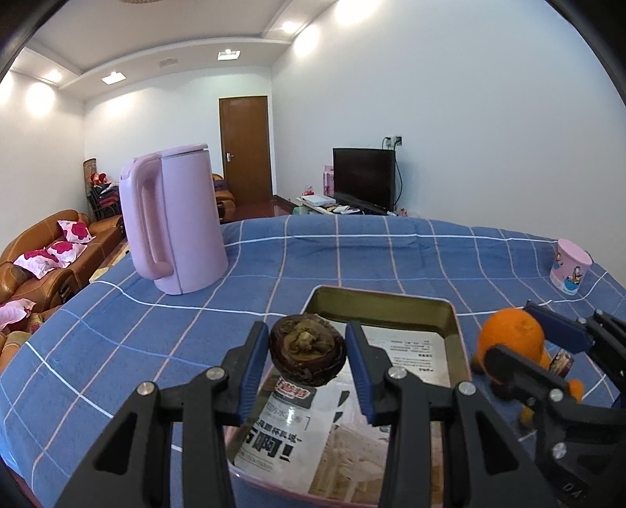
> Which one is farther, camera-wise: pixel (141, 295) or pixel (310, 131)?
Pixel (310, 131).
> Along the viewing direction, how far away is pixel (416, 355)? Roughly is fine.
21 cm.
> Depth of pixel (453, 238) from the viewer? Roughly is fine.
38 cm.
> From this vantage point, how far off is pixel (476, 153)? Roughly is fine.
95 cm.
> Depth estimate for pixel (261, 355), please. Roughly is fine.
10 cm.
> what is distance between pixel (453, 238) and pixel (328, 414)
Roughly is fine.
37 cm.
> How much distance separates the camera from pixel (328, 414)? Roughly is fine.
16 cm.
